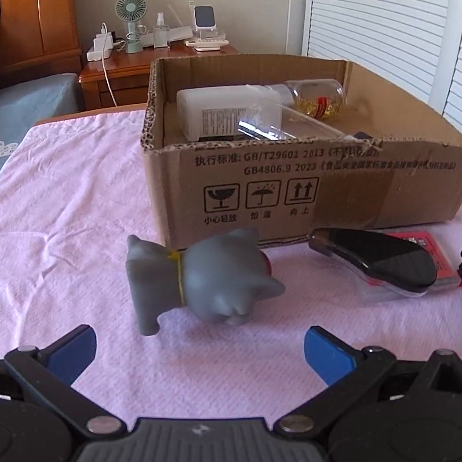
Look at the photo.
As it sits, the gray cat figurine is 1.9 in tall.
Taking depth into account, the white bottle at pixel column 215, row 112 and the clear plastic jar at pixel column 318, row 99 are 5.1 in apart.
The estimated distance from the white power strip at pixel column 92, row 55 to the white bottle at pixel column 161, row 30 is 9.4 in.
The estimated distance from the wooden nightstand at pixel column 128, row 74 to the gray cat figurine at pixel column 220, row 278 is 32.4 in.
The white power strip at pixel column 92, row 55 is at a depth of 33.6 in.
